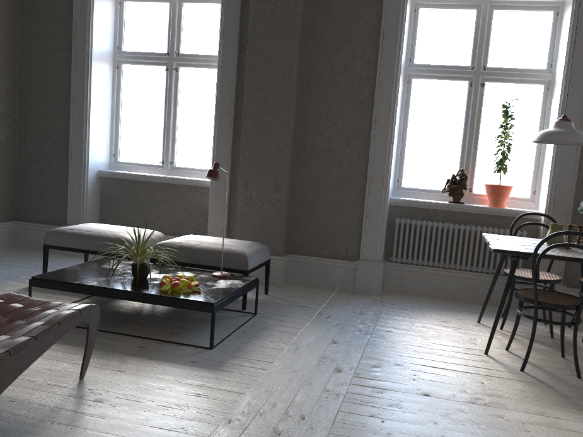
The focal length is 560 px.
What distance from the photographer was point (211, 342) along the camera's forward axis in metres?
3.44

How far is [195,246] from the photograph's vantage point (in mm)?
4446

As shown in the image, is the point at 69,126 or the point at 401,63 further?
the point at 69,126

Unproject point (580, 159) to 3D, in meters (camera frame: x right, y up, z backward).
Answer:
(2.43, 0.50, -4.61)

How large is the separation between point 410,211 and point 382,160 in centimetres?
59

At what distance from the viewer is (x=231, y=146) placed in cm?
537

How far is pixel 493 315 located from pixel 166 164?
361 cm

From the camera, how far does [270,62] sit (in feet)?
16.5

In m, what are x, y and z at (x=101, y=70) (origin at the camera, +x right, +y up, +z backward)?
(-1.96, 1.53, -5.88)

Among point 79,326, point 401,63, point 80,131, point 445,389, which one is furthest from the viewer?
point 80,131

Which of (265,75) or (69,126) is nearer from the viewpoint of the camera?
(265,75)

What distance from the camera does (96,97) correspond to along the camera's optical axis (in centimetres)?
584

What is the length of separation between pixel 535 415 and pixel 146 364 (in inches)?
82.4

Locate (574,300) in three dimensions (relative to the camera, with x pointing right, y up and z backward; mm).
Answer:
(1834, -529, -3538)

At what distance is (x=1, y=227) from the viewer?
5898 millimetres

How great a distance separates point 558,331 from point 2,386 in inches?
153

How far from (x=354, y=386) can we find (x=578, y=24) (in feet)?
11.6

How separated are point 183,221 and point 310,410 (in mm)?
3490

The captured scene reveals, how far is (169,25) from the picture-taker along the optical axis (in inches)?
232

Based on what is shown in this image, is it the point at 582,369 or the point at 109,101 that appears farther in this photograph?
the point at 109,101

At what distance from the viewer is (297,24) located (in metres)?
4.94

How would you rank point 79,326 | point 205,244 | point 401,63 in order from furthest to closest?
point 401,63 → point 205,244 → point 79,326

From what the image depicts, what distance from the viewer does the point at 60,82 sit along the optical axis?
5.84 meters
